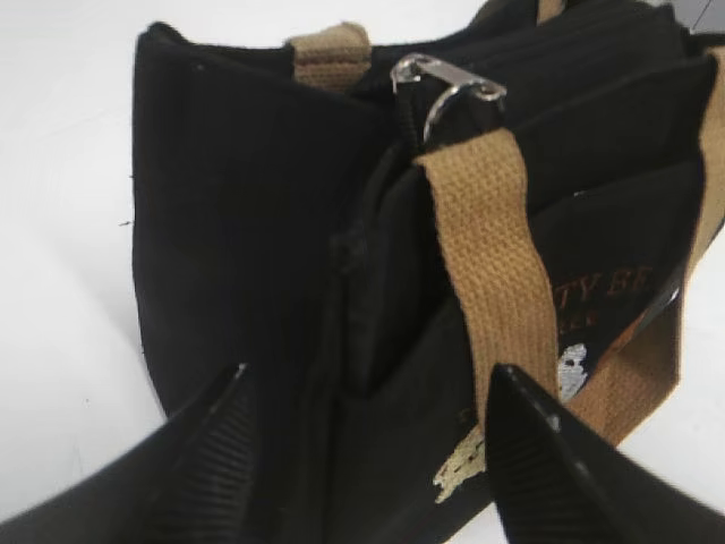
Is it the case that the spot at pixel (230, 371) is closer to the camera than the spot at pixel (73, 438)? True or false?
true
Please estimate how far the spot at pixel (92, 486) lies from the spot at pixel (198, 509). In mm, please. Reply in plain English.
Best guess: 16mm.
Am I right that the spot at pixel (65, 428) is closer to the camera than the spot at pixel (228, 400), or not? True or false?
false
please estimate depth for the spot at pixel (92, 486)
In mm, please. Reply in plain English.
It's about 73mm away.
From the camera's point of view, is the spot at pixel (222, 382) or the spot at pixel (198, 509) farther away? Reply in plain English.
The spot at pixel (222, 382) is the farther one.
